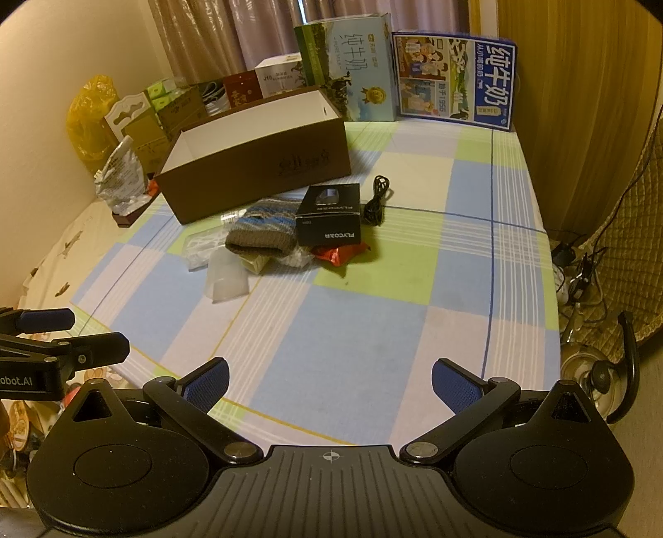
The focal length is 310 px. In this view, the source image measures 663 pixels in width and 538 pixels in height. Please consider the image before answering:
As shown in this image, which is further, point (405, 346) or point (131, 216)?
point (131, 216)

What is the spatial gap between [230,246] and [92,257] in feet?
3.637

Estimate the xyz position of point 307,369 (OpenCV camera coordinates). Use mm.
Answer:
(-26, 92, 334)

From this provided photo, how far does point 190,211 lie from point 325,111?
370 millimetres

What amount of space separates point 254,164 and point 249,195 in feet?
0.207

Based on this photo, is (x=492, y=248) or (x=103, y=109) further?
(x=103, y=109)

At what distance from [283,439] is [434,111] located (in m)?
0.744

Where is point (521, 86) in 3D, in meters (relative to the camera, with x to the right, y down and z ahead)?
(0.496, -0.519, 0.568)

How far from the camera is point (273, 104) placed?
60.9cm

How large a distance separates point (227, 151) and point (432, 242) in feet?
1.131

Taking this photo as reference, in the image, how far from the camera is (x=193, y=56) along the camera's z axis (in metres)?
1.433

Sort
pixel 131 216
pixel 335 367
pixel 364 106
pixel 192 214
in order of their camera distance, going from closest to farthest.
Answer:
pixel 335 367 → pixel 192 214 → pixel 364 106 → pixel 131 216

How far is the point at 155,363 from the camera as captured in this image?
1.193 feet

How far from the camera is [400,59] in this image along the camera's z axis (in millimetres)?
560

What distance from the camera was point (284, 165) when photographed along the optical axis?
1.617 feet

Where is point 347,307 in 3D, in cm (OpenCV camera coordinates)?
(2.0, 2.6, 37.5)

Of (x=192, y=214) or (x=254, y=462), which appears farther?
(x=192, y=214)

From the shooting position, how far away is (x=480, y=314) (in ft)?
1.110

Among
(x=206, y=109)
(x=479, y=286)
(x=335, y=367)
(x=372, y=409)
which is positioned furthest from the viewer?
(x=206, y=109)

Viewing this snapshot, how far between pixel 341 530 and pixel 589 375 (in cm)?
55.5

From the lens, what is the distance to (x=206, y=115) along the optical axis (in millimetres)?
1431

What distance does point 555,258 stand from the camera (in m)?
0.684

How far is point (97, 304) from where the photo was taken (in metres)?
0.456
